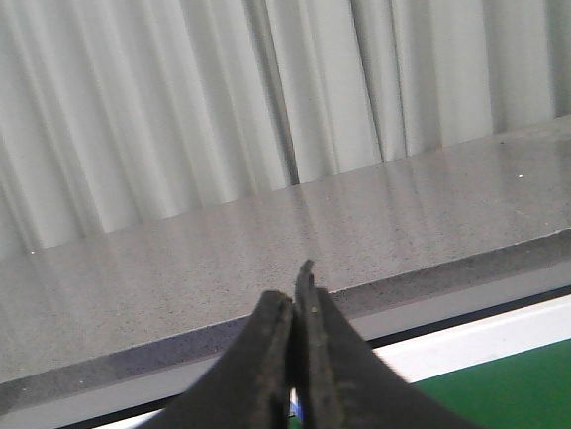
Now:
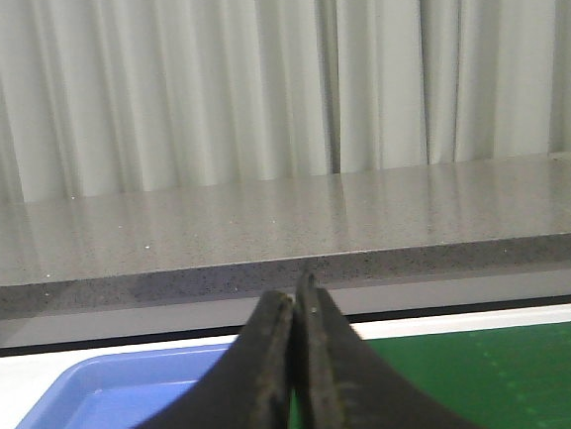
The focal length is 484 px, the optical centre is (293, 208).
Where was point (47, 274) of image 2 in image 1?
[21, 367]
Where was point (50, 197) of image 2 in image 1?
[9, 255]
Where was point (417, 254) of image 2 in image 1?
[385, 285]
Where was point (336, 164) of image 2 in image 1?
[294, 174]
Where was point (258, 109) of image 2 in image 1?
[208, 134]
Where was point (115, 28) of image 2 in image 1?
[45, 74]
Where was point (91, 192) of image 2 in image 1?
[50, 242]
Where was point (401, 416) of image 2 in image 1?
on the gripper
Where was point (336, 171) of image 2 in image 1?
[296, 182]
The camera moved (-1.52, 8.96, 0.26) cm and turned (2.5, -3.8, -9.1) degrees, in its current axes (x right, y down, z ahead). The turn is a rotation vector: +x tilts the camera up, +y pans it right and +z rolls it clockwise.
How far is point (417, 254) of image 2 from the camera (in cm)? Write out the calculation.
In image 1: (385, 285)
Lens distortion: small
Without the rotation = (385, 285) rotated by (-2.5, 3.8, 9.1) degrees = (404, 325)
Shift in y = 325 - 254 = 71 px
Pixels from centre = 325 - 208 = 117 px
Depth = (focal length · move down - pixels from centre · move ahead) / shift = (484 · 8.96 - 117 · 0.26) / 71 = (4336.64 - 30.42) / 71 = 4306.22 / 71 = 60.7 cm
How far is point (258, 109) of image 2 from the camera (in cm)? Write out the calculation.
In image 1: (208, 134)
Lens distortion: small
Without the rotation = (208, 134) rotated by (-2.5, 3.8, 9.1) degrees = (252, 146)
Shift in y = 146 - 109 = 37 px
Pixels from centre = 146 - 208 = -62 px
Depth = (focal length · move down - pixels from centre · move ahead) / shift = (484 · 8.96 - (-62) · 0.26) / 37 = (4336.64 - (-16.12)) / 37 = 4352.76 / 37 = 117.6 cm
